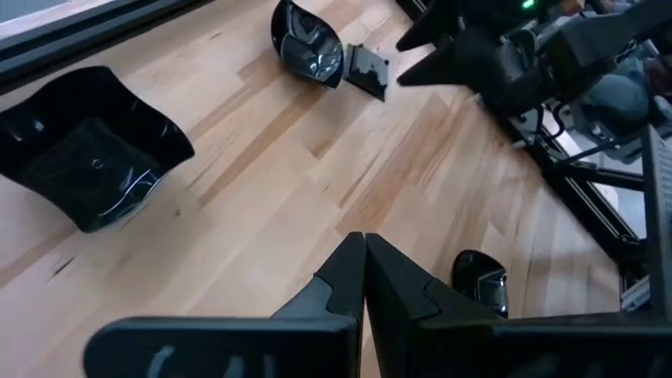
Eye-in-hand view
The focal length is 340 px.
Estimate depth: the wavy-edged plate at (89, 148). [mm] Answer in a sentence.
From the lens, the wavy-edged plate at (89, 148) is about 233 mm away.
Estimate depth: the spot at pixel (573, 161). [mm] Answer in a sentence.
From the lens, the spot at pixel (573, 161) is about 554 mm away.
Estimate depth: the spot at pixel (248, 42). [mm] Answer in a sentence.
From the lens, the spot at pixel (248, 42) is about 340 mm away.
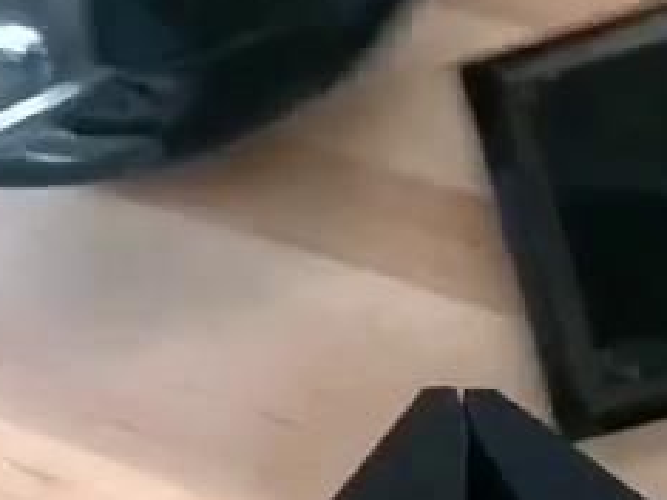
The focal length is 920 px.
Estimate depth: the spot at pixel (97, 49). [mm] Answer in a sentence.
From the lens, the spot at pixel (97, 49) is about 137 mm away.
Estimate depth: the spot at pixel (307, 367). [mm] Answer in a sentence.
From the lens, the spot at pixel (307, 367) is about 151 mm away.
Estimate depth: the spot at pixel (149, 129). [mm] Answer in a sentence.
From the lens, the spot at pixel (149, 129) is about 135 mm away.
